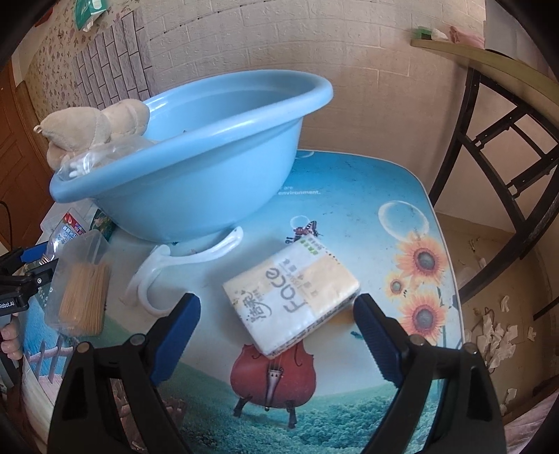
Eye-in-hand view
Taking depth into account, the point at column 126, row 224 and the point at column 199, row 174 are 7.6 cm apart.
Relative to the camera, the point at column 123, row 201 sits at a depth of 9.7 cm.
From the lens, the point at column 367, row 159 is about 22.1 cm away.
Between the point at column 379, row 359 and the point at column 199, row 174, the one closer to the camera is the point at column 379, row 359.
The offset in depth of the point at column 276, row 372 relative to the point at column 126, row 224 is -2.7 cm.
